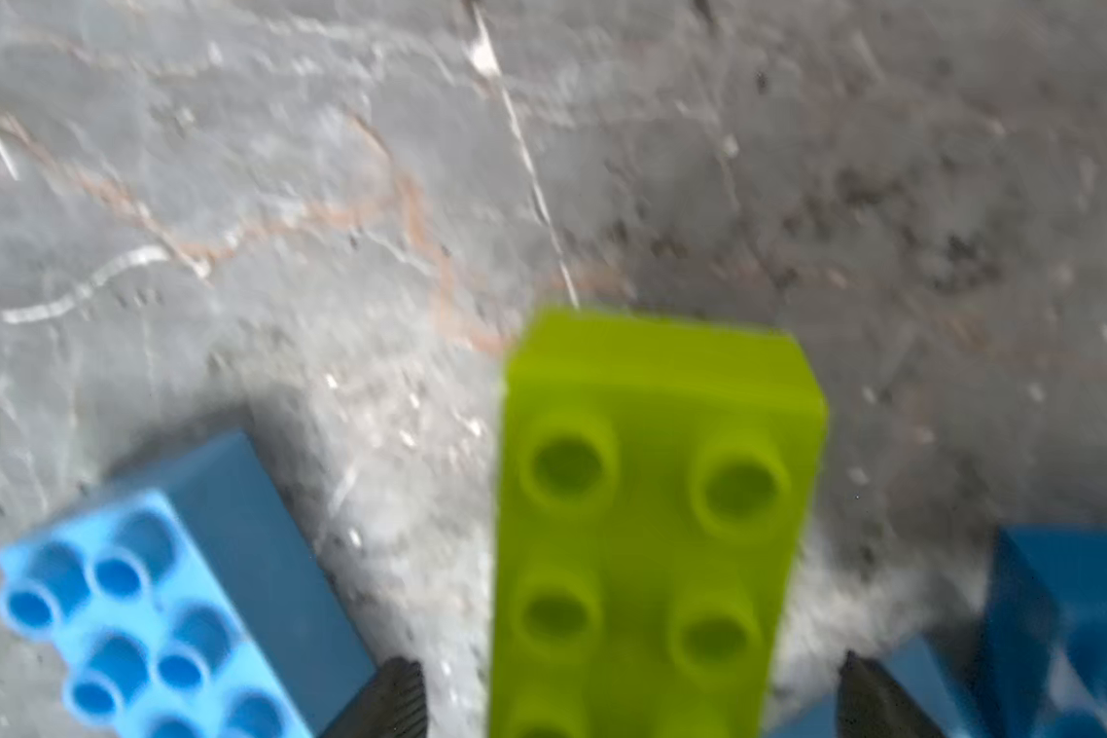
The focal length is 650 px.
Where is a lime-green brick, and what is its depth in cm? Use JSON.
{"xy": [664, 420], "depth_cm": 6.3}
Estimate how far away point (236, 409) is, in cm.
11.0
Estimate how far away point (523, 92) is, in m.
0.092
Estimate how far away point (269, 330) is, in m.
0.105
